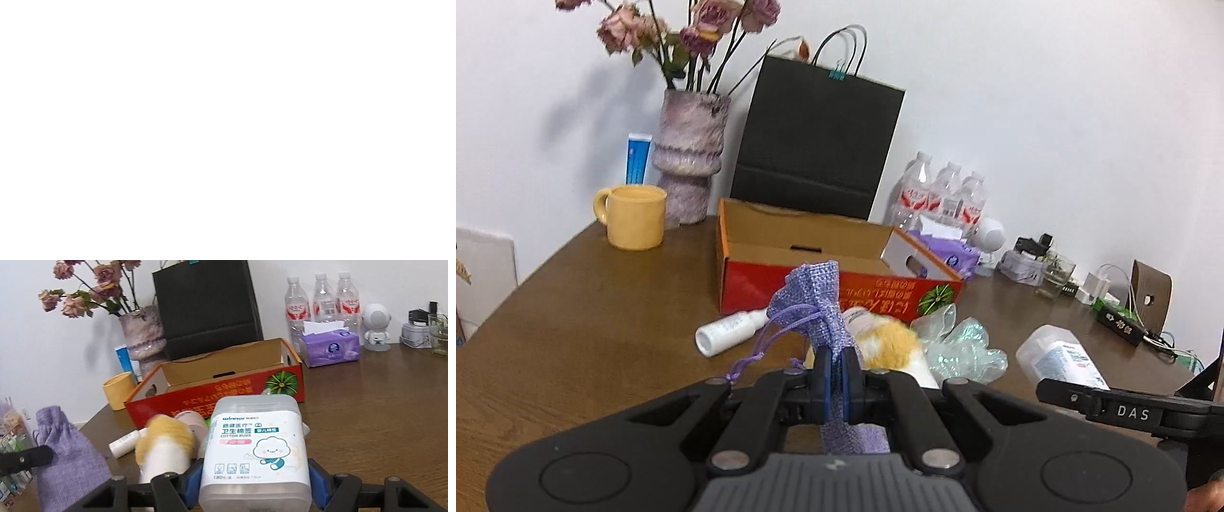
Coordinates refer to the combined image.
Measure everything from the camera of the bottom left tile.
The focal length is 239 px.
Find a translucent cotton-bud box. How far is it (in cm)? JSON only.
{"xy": [256, 458], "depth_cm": 12.1}
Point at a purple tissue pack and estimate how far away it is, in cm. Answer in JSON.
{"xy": [330, 348], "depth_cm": 53.4}
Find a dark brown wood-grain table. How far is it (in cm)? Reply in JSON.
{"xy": [400, 420], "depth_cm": 31.5}
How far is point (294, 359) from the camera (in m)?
0.443
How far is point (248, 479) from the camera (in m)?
0.112
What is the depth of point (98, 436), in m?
0.461
